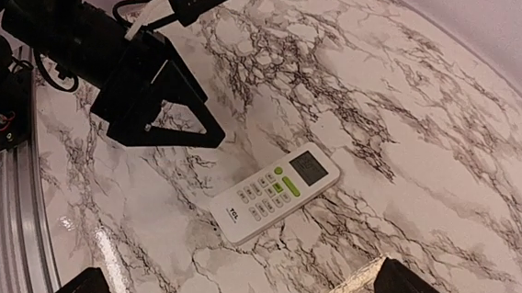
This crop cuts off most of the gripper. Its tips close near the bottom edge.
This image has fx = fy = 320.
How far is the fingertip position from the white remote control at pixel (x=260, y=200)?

0.223 metres

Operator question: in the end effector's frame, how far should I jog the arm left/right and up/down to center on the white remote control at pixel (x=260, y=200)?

right: 0.022 metres, down: 0.119 metres

